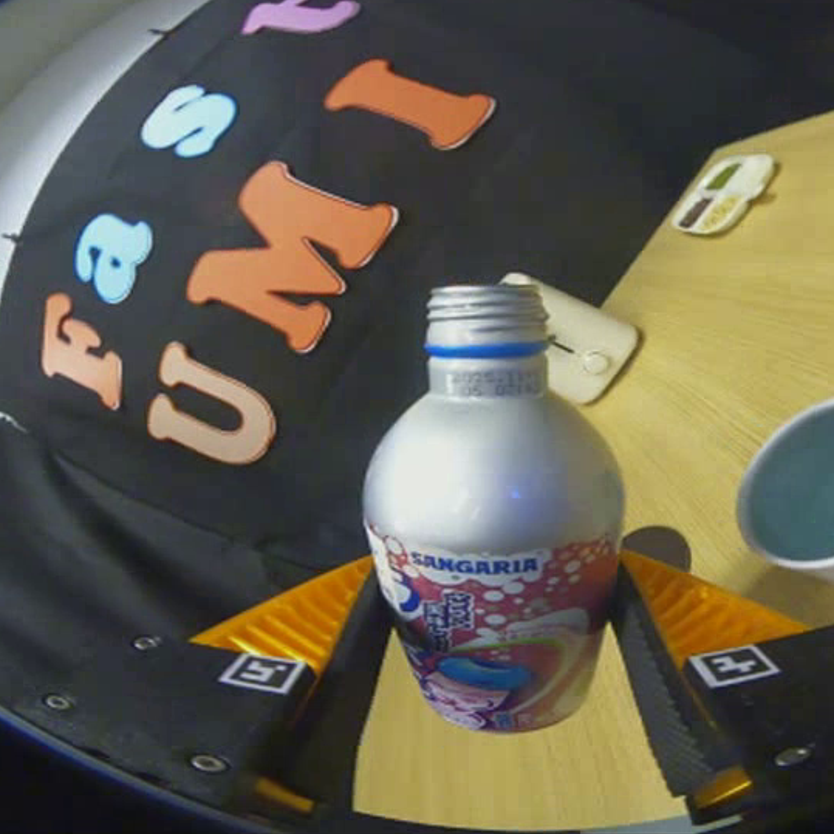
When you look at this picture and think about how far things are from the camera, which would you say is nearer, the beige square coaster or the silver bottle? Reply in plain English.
The silver bottle is closer to the camera.
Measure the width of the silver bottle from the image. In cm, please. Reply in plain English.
I'd estimate 5.7 cm.
